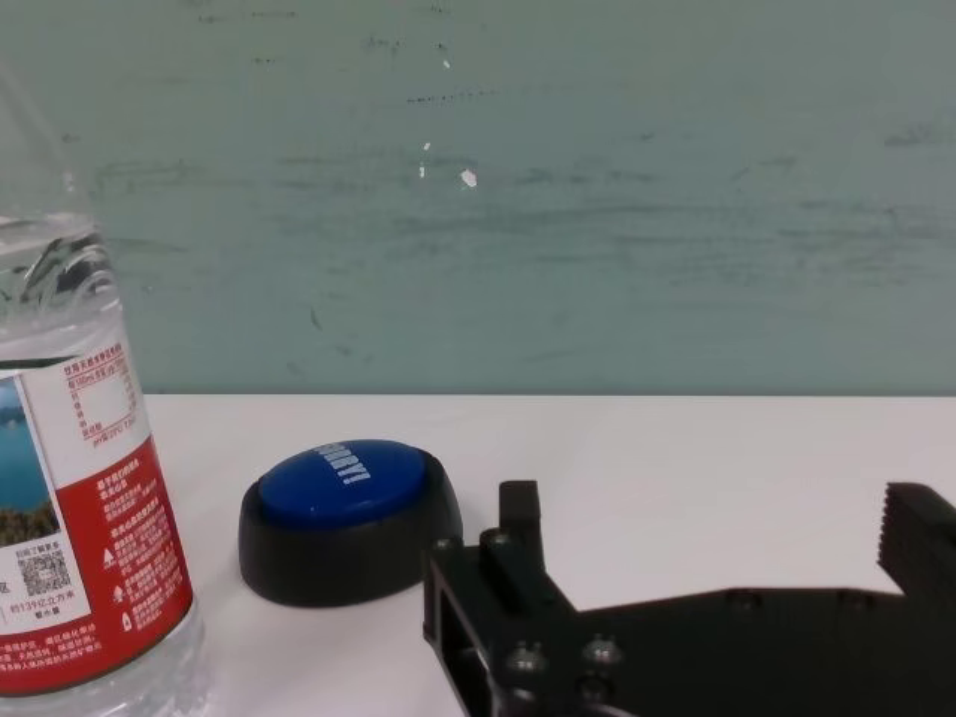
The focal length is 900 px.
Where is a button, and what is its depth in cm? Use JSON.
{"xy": [347, 501], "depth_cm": 32.5}
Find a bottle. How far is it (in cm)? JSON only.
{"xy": [90, 507], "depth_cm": 22.9}
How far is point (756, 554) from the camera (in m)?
0.33
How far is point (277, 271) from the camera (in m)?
0.53
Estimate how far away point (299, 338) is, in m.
0.54
